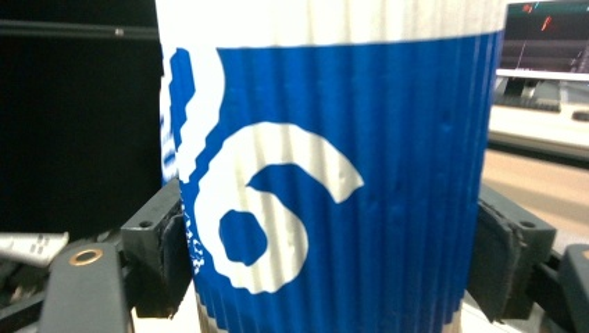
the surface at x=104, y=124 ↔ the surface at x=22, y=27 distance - 0.377 m
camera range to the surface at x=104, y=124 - 1.172 m
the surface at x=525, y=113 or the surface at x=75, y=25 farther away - the surface at x=525, y=113
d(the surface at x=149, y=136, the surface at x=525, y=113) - 1.657 m
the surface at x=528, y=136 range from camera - 1.127 m
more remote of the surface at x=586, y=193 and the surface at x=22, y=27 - the surface at x=586, y=193
